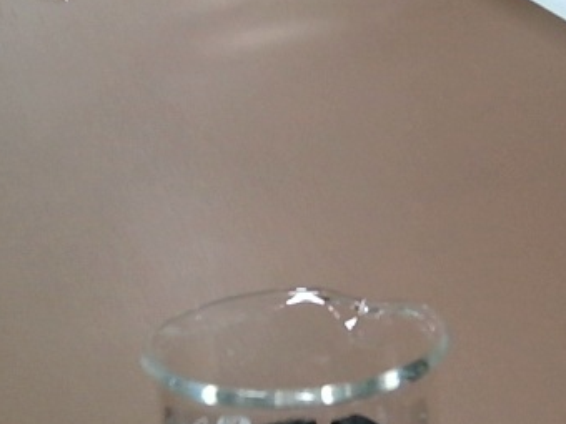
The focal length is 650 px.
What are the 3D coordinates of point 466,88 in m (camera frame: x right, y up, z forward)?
(0.101, 0.068, 0.343)

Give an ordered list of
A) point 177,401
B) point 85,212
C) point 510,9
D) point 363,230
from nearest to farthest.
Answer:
point 177,401 → point 363,230 → point 85,212 → point 510,9

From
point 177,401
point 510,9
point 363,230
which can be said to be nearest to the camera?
point 177,401

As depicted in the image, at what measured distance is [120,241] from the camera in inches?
11.50

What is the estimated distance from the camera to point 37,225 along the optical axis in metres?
0.307

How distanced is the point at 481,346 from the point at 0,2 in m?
0.441

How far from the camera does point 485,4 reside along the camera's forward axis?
0.412 metres

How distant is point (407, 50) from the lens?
0.380 metres

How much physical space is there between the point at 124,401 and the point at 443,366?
0.111 m

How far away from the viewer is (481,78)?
348 mm

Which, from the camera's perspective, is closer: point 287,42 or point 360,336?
point 360,336

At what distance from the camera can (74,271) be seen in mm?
282

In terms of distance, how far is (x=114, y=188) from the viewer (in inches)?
12.56

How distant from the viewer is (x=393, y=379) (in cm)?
15.7

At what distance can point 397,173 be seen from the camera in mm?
300

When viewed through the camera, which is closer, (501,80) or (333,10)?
(501,80)

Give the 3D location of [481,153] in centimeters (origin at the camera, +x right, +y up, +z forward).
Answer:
(9.7, 2.8, 30.2)

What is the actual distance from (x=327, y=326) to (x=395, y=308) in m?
0.051

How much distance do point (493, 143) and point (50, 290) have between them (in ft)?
0.686

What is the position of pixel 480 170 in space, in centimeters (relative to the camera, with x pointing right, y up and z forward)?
(9.3, 1.9, 29.4)

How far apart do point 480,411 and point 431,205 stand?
100 mm

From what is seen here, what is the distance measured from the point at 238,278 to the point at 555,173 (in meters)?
0.151
